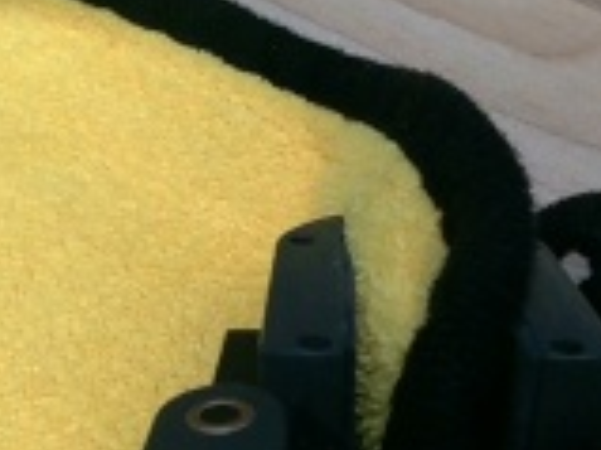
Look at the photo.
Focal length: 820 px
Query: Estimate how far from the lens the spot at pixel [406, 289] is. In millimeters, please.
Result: 89 mm from the camera.
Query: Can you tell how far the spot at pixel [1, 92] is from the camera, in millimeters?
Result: It's roughly 120 mm from the lens.
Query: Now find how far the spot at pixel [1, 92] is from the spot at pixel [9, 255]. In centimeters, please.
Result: I get 3.0 cm.
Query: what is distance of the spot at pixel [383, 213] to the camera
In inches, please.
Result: Roughly 3.8 in.
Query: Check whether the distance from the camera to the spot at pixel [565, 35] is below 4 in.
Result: no
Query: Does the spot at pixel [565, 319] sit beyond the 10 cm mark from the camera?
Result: no
